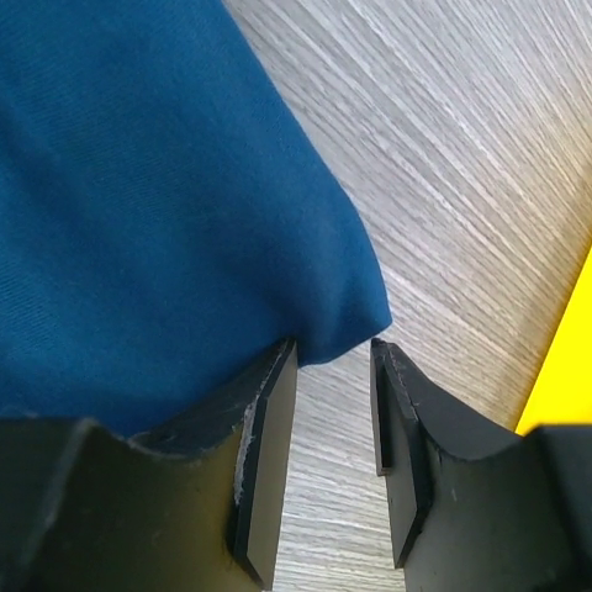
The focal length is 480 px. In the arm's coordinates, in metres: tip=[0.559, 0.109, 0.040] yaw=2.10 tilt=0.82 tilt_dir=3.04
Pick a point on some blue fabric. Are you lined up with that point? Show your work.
Blue fabric: at (149, 225)
Spot straight below the gripper: (319, 346)
Error right in the picture ≈ -0.048 m
Error up in the picture ≈ 0.041 m
Picture right, in the arm's axes = (cos(yaw), sin(yaw)) = (cos(2.10), sin(2.10)) = (-0.505, 0.863)
Picture up, in the arm's axes = (-sin(yaw), cos(yaw)) = (-0.863, -0.505)
Move = error right × picture right + error up × picture up = -0.048 × (-0.505, 0.863) + 0.041 × (-0.863, -0.505) = (-0.011, -0.062) m
Goal = tip + move = (0.559, 0.109) + (-0.011, -0.062) = (0.548, 0.047) m
Distance to move = √((-0.011)² + (-0.062)²) = 0.063 m
Lined up (within 0.02 m)? 0.063 ≥ 0.02, so no
